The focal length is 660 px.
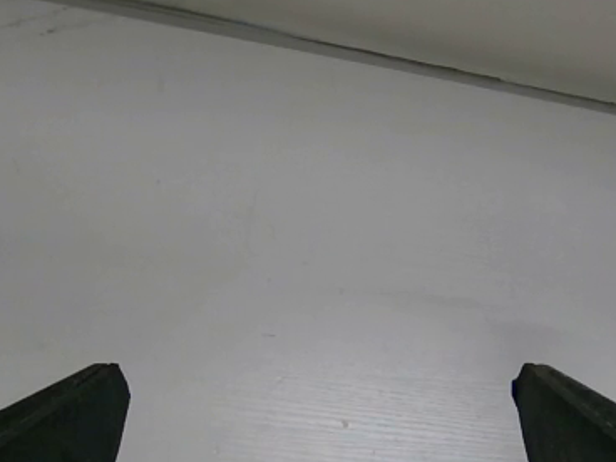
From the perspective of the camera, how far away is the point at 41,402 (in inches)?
4.53

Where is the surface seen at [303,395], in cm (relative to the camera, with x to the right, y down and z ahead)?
(-0.3, 11.5, 44.9)

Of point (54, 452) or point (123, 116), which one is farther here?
point (123, 116)

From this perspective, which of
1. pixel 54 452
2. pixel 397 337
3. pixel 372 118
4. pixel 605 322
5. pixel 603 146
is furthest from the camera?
pixel 603 146

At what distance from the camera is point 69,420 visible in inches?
4.74

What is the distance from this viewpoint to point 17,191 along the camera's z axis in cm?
48.5

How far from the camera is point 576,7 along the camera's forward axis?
575 millimetres

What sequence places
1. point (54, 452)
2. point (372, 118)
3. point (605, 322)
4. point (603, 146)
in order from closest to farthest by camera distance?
point (54, 452), point (605, 322), point (372, 118), point (603, 146)

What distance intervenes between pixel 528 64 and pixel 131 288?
0.43 m

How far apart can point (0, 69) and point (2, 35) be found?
0.110 feet

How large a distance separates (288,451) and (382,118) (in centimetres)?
30.3

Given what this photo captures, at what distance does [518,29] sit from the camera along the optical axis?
23.69 inches

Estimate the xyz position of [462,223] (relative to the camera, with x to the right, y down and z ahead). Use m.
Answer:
(0.130, -0.006, 0.548)

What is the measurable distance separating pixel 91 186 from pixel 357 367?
0.777 ft

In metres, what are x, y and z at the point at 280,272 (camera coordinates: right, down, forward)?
(-0.020, 0.031, 0.493)

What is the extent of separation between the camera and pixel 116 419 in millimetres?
144

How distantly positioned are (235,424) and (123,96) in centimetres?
27.8

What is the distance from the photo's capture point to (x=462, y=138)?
0.59m

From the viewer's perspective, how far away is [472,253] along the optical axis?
53.4 cm

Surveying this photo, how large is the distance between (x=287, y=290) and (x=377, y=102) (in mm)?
206

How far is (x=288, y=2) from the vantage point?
23.50 inches

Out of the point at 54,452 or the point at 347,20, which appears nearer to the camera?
the point at 54,452

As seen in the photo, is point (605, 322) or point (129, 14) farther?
point (129, 14)
